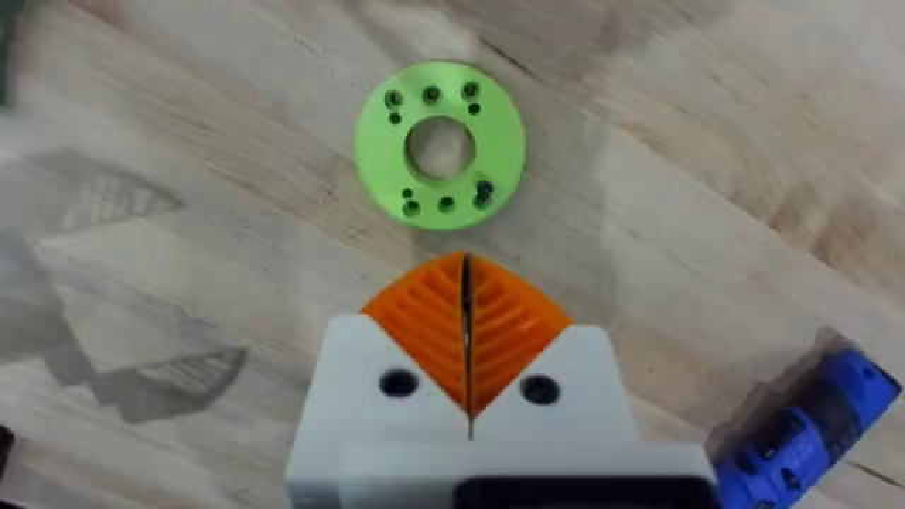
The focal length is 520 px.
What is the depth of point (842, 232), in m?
0.313
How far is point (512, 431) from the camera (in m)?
0.119
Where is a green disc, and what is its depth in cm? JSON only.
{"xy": [439, 89], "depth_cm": 25.9}
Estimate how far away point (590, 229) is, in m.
0.309
